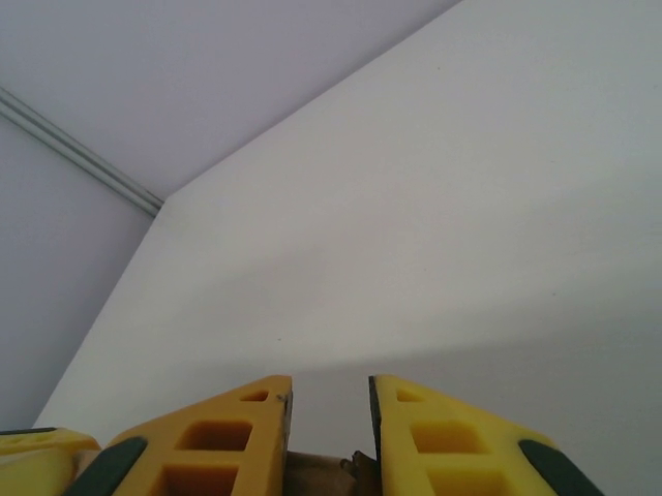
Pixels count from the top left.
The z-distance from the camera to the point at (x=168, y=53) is 53.7 centimetres.
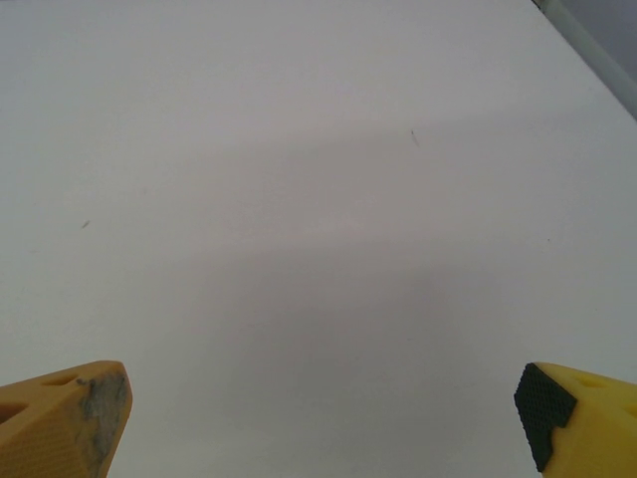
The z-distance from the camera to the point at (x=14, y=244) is 21.5 centimetres.
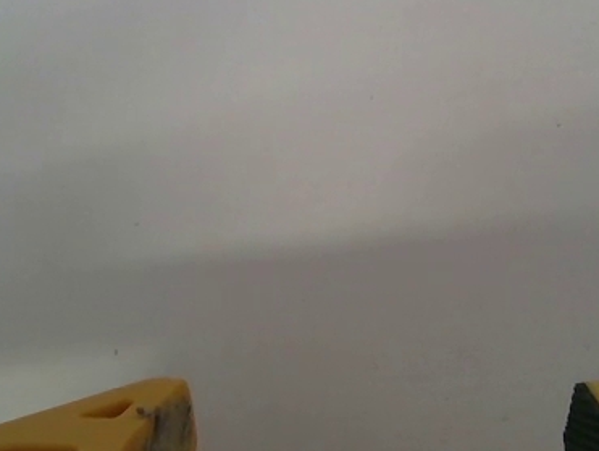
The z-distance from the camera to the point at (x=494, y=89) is 20.7 centimetres.
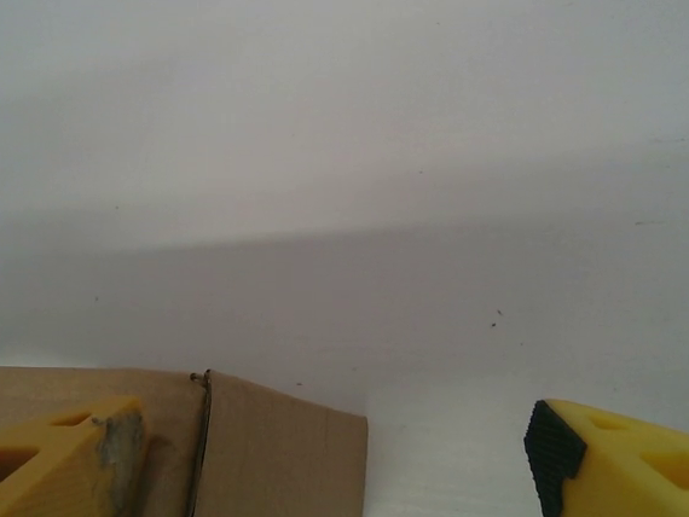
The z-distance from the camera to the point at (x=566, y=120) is 19.3 centimetres.
